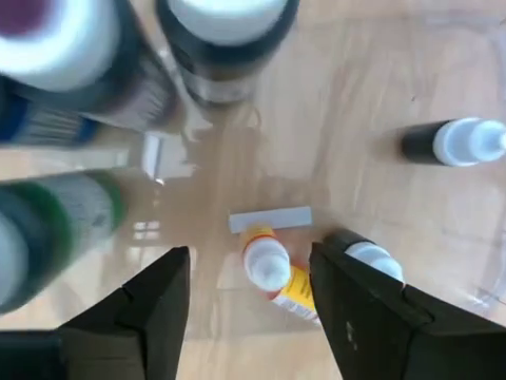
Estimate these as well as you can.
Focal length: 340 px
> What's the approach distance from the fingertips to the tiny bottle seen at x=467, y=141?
1in
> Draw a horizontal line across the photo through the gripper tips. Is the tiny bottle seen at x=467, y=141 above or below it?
above
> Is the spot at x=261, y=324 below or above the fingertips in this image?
below
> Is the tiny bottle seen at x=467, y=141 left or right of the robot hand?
right
